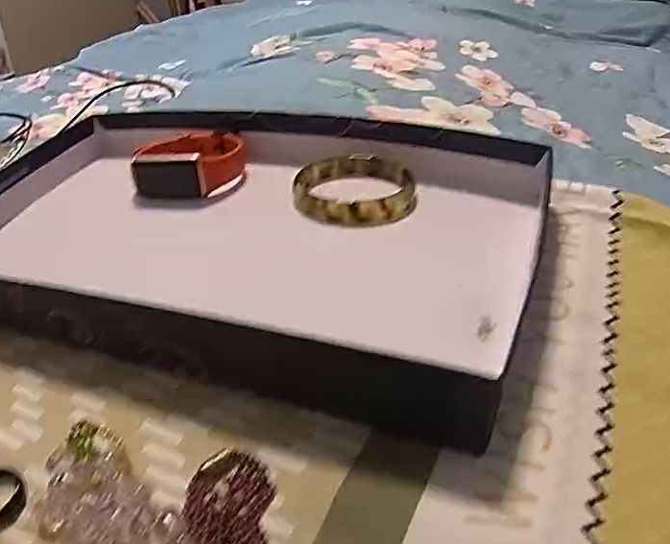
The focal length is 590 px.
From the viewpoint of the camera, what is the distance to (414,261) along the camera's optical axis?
252 mm

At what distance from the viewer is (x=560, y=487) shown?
155mm

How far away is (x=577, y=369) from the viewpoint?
0.197 metres

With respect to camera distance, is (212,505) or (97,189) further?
(97,189)

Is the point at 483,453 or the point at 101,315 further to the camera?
the point at 101,315

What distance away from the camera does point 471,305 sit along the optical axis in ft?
0.742

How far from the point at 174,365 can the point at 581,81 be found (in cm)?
88.1

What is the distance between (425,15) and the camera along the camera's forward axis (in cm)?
101.6

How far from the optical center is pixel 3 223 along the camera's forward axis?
0.319 meters

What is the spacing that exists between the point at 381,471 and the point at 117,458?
0.081 meters

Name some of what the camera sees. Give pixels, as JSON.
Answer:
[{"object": "pale bead bracelet", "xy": [107, 521]}]

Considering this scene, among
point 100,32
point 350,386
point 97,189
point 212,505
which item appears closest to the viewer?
point 212,505

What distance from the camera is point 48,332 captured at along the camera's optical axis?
0.709 ft

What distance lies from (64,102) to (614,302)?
3.185 feet

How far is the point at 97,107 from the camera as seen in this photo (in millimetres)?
883

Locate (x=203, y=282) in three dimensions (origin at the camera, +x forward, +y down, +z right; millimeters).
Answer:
(246, 4, -55)

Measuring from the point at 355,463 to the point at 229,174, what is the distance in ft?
0.649

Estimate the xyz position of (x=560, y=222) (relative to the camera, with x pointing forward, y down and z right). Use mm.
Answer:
(282, -30, 112)
